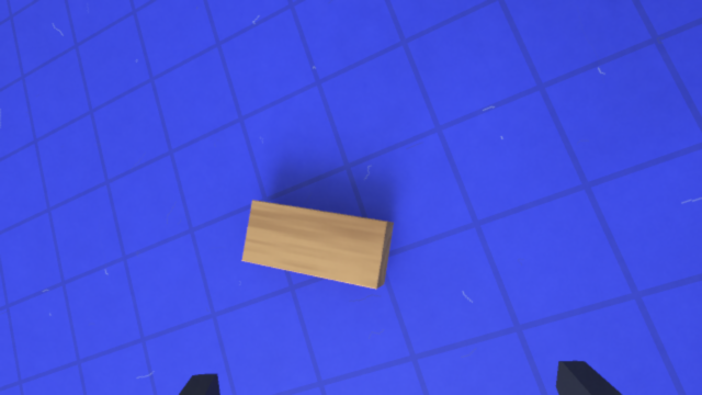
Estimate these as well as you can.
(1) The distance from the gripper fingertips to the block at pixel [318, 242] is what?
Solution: 80 mm
